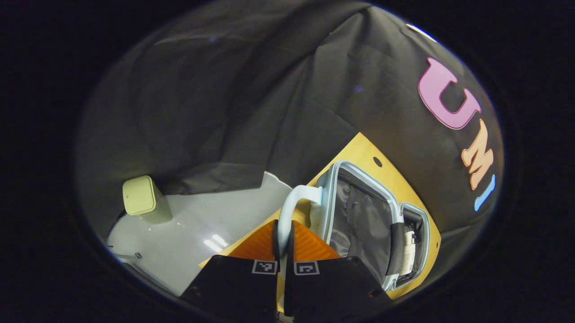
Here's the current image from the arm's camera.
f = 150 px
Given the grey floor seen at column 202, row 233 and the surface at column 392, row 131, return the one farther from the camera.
the grey floor seen at column 202, row 233

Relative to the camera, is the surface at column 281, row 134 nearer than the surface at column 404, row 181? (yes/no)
no

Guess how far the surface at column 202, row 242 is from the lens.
0.536 metres

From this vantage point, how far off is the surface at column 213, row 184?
0.684 metres

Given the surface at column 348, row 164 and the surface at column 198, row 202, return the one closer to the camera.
the surface at column 348, row 164

